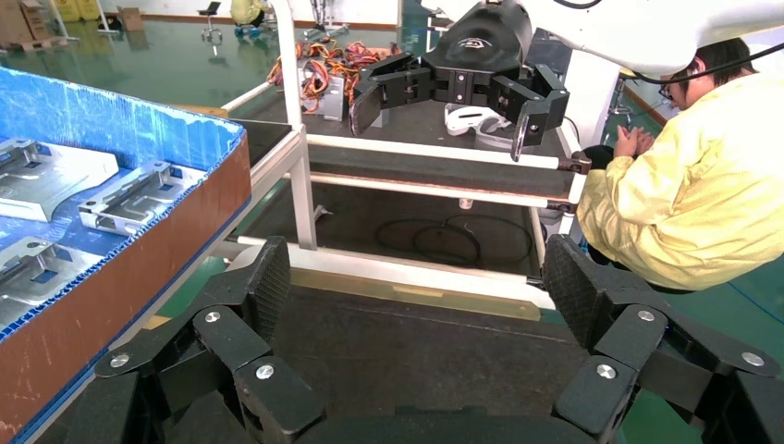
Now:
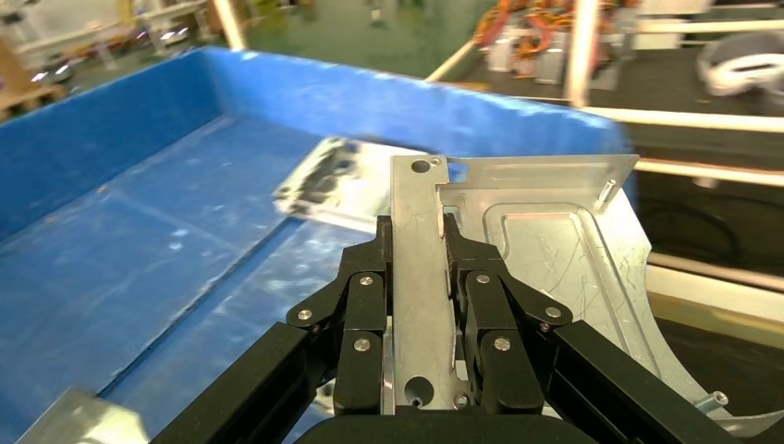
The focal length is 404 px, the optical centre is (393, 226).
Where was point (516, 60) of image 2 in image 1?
[303, 98]
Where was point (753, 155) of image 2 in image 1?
[462, 178]
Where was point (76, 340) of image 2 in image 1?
out of view
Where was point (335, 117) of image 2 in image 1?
[34, 122]
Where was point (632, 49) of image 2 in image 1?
hidden
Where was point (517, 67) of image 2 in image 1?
[304, 104]
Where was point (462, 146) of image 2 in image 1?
[151, 150]
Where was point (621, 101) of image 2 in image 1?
[385, 135]
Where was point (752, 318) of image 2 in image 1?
[416, 287]
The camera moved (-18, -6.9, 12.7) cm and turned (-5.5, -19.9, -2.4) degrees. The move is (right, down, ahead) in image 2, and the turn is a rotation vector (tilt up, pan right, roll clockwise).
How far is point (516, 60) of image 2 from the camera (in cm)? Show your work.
In image 1: (303, 98)
Lens distortion: small
With the camera's turn undone = (303, 98) rotated by (5.5, 19.9, 2.4) degrees = (451, 55)
Shift in x = 451 - 516 = -65 px
Pixels from centre = 451 - 393 = 58 px
Depth = (focal length * move right - pixels from centre * move ahead) / shift = (404 * (-18) - 58 * 12.7) / (-65) = (-7272 - 736.6) / (-65) = -8008.6 / (-65) = 123.2 cm
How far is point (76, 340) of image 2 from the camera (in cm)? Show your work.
In image 1: out of view, so can't triangulate
Depth ~ 29.0 cm
